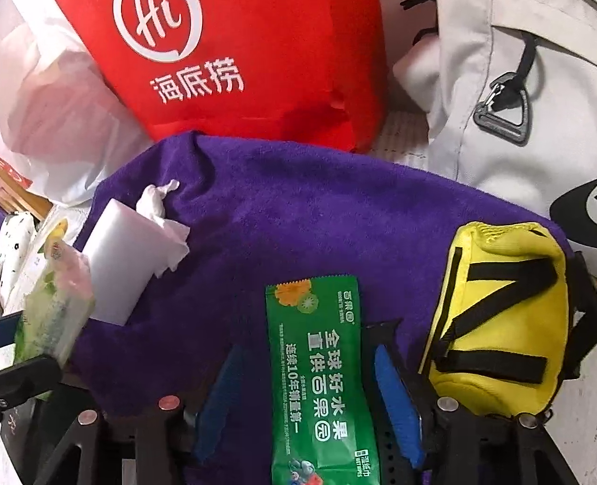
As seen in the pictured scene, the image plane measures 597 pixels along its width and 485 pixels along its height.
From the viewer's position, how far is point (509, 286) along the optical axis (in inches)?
4.18

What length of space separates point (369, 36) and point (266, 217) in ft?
0.51

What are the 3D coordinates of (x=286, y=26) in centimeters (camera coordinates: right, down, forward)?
(-0.8, -11.9, 12.6)

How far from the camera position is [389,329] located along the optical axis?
0.472 ft

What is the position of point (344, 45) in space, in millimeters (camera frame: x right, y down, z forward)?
(25, -115, 138)

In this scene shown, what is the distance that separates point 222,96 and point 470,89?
0.535 feet

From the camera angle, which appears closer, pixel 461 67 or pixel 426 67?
pixel 461 67

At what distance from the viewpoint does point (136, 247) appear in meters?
0.17

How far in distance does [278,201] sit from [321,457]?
0.553 feet

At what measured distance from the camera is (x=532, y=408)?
6.4 centimetres

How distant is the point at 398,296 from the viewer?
0.504 ft

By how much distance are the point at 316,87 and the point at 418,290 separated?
133 millimetres

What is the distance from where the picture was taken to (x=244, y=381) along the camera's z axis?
149 millimetres

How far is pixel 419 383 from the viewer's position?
80mm

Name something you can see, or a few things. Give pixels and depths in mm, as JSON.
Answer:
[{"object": "flat glossy green sachet", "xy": [321, 391], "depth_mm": 132}]

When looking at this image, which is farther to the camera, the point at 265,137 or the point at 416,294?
the point at 265,137

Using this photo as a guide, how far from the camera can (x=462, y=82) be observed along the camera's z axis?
13.2 centimetres
